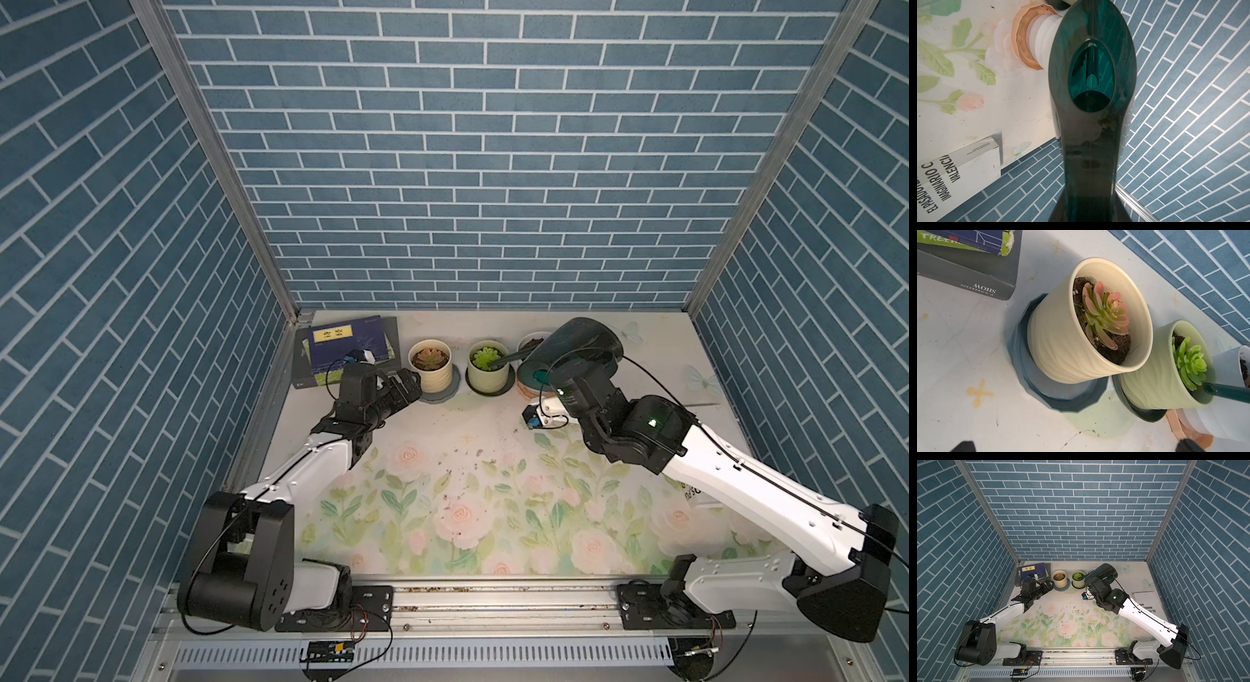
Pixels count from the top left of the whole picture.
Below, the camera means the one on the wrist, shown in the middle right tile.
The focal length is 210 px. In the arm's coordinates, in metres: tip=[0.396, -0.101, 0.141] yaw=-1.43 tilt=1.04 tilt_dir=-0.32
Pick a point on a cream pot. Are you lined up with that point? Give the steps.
Cream pot: pixel (1058, 344)
Where the gripper would land if lowered straight down: (988, 433)
Gap right in the image: about 0.028 m
Gap up in the image: about 0.066 m
Image right, in the arm's axes = (cos(yaw), sin(yaw)) = (cos(-1.43), sin(-1.43)) = (0.140, -0.990)
Image up, in the arm's axes = (-sin(yaw), cos(yaw)) = (0.990, 0.140)
Move = gap right * image right + gap up * image up = 0.028 * (0.140, -0.990) + 0.066 * (0.990, 0.140) = (0.069, -0.018) m
New position = tip + move = (0.396, -0.101) + (0.069, -0.018) = (0.465, -0.119) m
Length of the move = sqrt(0.069^2 + (-0.018)^2) = 0.071 m
Lined up (within 0.02 m)? 0.071 >= 0.02, so no
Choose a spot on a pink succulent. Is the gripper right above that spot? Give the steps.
Pink succulent: pixel (1103, 312)
Where the gripper would land if lowered straight down: (988, 433)
Gap right in the image: about 0.063 m
Gap up in the image: about 0.096 m
Image right, in the arm's axes = (cos(yaw), sin(yaw)) = (cos(-1.43), sin(-1.43)) = (0.140, -0.990)
Image up, in the arm's axes = (-sin(yaw), cos(yaw)) = (0.990, 0.140)
Move = gap right * image right + gap up * image up = 0.063 * (0.140, -0.990) + 0.096 * (0.990, 0.140) = (0.104, -0.049) m
New position = tip + move = (0.396, -0.101) + (0.104, -0.049) = (0.500, -0.150) m
Length of the move = sqrt(0.104^2 + (-0.049)^2) = 0.115 m
Lined up (within 0.02 m)? 0.115 >= 0.02, so no
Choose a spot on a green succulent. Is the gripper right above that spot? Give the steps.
Green succulent: pixel (1189, 363)
Where the gripper would land if lowered straight down: (988, 433)
Gap right in the image: about 0.196 m
Gap up in the image: about 0.068 m
Image right, in the arm's axes = (cos(yaw), sin(yaw)) = (cos(-1.43), sin(-1.43)) = (0.140, -0.990)
Image up, in the arm's axes = (-sin(yaw), cos(yaw)) = (0.990, 0.140)
Move = gap right * image right + gap up * image up = 0.196 * (0.140, -0.990) + 0.068 * (0.990, 0.140) = (0.095, -0.185) m
New position = tip + move = (0.396, -0.101) + (0.095, -0.185) = (0.491, -0.286) m
Length of the move = sqrt(0.095^2 + (-0.185)^2) = 0.208 m
Lined up (within 0.02 m)? 0.208 >= 0.02, so no
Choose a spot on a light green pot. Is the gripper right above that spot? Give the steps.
Light green pot: pixel (1149, 383)
Where the gripper would land if lowered straight down: (988, 433)
Gap right in the image: about 0.164 m
Gap up in the image: about 0.047 m
Image right, in the arm's axes = (cos(yaw), sin(yaw)) = (cos(-1.43), sin(-1.43)) = (0.140, -0.990)
Image up, in the arm's axes = (-sin(yaw), cos(yaw)) = (0.990, 0.140)
Move = gap right * image right + gap up * image up = 0.164 * (0.140, -0.990) + 0.047 * (0.990, 0.140) = (0.069, -0.156) m
New position = tip + move = (0.396, -0.101) + (0.069, -0.156) = (0.465, -0.257) m
Length of the move = sqrt(0.069^2 + (-0.156)^2) = 0.171 m
Lined up (within 0.02 m)? 0.171 >= 0.02, so no
